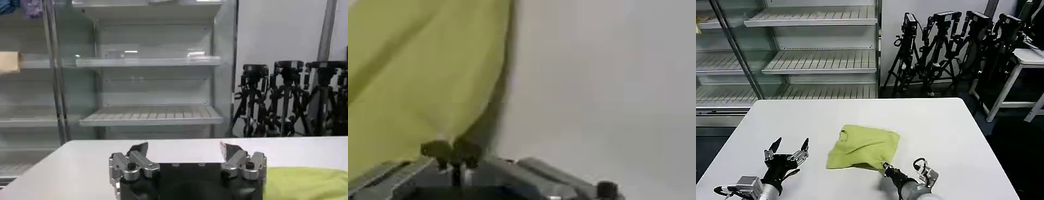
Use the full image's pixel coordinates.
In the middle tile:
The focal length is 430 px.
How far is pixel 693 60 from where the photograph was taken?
0.20 meters

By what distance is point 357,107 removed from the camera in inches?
13.47

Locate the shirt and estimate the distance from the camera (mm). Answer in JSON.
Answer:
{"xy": [385, 96], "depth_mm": 325}

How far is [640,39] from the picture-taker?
0.716ft

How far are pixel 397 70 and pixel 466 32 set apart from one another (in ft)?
0.25

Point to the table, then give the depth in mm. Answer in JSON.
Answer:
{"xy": [670, 7], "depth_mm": 216}

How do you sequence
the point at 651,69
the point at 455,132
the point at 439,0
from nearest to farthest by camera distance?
1. the point at 651,69
2. the point at 455,132
3. the point at 439,0

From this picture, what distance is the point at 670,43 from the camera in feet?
0.69

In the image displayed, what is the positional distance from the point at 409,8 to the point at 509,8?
0.10m

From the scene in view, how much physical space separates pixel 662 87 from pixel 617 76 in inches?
0.89

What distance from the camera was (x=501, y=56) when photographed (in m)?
0.27

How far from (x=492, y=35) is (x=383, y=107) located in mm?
113

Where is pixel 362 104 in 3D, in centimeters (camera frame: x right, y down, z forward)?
(-13.0, 0.4, 33.8)

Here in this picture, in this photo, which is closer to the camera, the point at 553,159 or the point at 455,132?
the point at 553,159

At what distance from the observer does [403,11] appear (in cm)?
33.9

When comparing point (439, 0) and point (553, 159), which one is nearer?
point (553, 159)

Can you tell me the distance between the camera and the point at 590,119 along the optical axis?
216 millimetres

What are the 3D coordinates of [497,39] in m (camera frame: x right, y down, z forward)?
(-0.015, -0.037, 0.267)

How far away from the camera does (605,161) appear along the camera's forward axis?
8.02 inches
